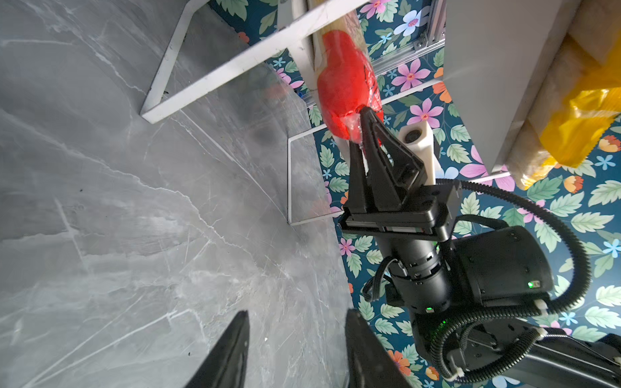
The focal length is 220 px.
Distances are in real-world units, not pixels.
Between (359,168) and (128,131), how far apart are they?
0.206 metres

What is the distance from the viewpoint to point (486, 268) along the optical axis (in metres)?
0.210

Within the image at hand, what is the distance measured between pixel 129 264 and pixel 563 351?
440 mm

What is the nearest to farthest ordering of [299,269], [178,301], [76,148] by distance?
1. [76,148]
2. [178,301]
3. [299,269]

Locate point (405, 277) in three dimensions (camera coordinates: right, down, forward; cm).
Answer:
(9.1, 7.6, 22.0)

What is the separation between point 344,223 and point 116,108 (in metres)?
0.230

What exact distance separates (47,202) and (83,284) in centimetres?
5.4

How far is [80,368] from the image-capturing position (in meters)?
0.130

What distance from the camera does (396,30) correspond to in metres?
0.601

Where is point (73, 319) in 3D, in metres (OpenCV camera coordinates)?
(-0.148, 0.074, 0.132)

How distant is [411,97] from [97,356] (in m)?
0.809

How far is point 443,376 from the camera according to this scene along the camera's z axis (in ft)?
0.728

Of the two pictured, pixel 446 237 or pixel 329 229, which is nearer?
pixel 446 237

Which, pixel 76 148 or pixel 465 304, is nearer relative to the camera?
pixel 76 148

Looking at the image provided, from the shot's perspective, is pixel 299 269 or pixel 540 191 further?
pixel 540 191

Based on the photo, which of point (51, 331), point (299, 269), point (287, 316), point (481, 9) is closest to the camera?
point (51, 331)

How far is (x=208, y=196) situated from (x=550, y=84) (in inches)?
13.31

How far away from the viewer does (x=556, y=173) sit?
1.928ft

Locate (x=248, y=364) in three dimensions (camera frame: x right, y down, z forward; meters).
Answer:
(-0.073, 0.185, 0.256)

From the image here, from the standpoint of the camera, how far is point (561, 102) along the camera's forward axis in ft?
0.612

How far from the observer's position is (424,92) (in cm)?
68.6

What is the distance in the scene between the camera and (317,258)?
1.731 ft

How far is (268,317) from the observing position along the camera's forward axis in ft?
1.015
